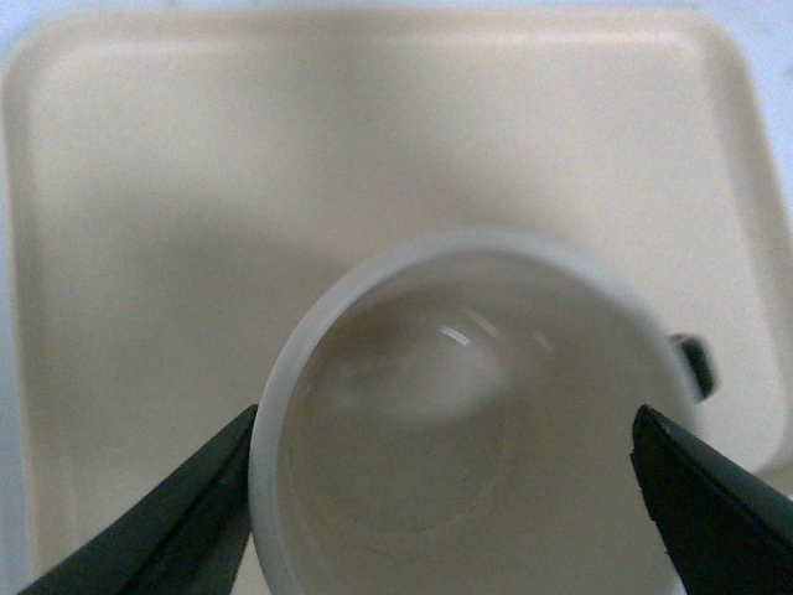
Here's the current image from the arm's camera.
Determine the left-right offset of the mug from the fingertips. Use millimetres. right: 10 mm
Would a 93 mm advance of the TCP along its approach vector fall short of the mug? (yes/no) no
